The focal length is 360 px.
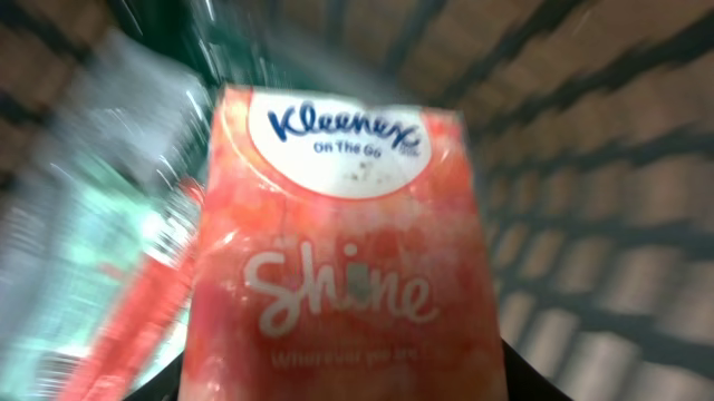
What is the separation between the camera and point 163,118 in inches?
8.96

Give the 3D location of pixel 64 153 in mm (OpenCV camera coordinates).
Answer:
(-174, -28, 212)

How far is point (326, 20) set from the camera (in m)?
0.216

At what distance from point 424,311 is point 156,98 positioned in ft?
0.754

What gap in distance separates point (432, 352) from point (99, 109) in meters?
0.244

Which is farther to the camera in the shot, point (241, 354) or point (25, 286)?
point (25, 286)

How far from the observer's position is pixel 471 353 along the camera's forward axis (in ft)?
0.206

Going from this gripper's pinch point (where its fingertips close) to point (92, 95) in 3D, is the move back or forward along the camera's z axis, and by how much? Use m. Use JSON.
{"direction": "forward", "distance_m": 0.119}

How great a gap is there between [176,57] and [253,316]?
0.738 ft

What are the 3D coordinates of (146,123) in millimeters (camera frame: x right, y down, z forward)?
(-133, -49, 226)

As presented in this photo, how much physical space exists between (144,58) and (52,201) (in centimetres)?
10.2

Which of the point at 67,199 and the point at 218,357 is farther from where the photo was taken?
the point at 67,199

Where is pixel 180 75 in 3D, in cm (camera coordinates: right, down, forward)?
(-11.4, -8.0, 22.9)

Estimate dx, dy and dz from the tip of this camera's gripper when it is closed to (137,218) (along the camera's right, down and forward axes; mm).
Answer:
(-139, -22, 133)

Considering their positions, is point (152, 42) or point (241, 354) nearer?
point (241, 354)

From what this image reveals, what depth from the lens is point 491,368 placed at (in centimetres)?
6.2

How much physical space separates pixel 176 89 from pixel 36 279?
0.144m

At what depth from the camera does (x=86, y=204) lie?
22.1 cm

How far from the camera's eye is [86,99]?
21.3cm

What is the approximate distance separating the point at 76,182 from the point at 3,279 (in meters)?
0.070

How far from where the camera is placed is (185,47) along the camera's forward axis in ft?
0.750

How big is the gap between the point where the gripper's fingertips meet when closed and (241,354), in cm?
4.3

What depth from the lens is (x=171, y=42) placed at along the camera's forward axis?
0.744 feet

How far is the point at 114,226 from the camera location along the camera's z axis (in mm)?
226
